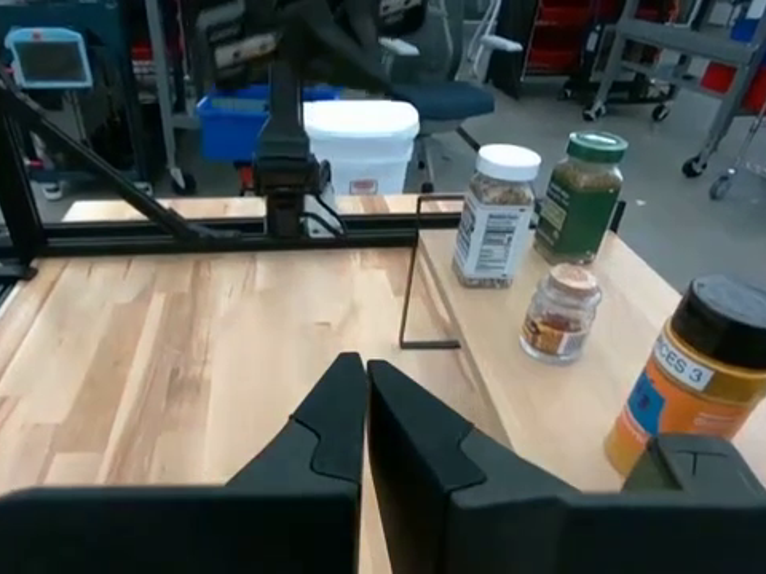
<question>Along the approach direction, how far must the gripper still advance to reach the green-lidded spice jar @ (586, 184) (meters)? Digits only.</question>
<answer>0.326</answer>
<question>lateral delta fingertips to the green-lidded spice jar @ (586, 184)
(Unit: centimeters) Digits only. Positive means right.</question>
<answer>20.7</answer>
